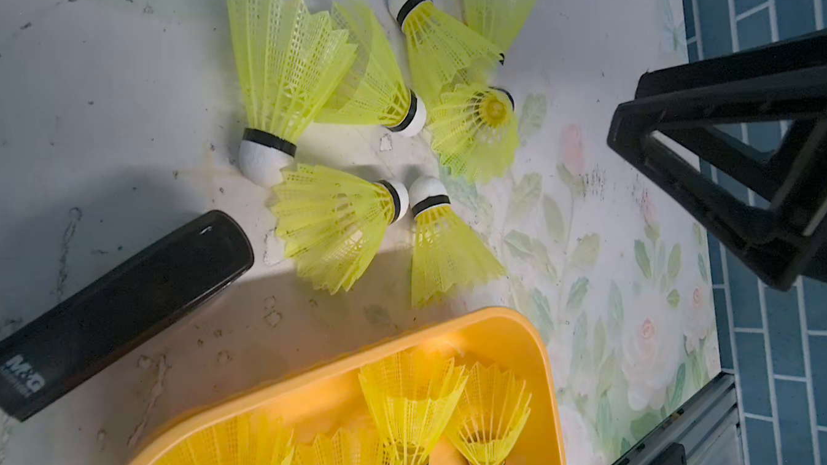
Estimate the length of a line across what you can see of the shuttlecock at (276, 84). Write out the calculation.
Real size ≈ 4.9 cm
Opposite edges: (240, 87), (340, 79)
Size in pixels = √((340 - 240)² + (87 - 79)²) = 100 px
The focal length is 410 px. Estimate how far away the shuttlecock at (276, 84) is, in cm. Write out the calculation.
Depth = focal length × real size / size in pixels = 410 × 4.9 / 100 = 20.1 cm
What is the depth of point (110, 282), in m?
0.156
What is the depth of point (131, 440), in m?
0.189
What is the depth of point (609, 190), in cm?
44.0
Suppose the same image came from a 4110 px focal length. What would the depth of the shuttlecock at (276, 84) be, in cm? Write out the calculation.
Depth = focal length × real size / size in pixels = 4110 × 4.9 / 100 = 201.4 cm
